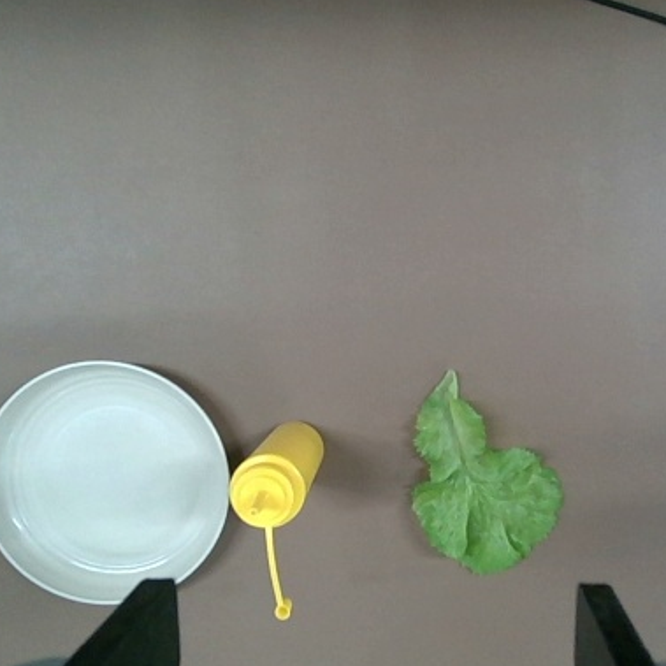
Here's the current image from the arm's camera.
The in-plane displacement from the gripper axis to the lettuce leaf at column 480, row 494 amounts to 5.8 cm right and 10.4 cm down.
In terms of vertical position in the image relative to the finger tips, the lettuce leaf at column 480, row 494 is further up.
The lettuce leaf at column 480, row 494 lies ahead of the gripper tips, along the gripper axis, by 39.1 cm.
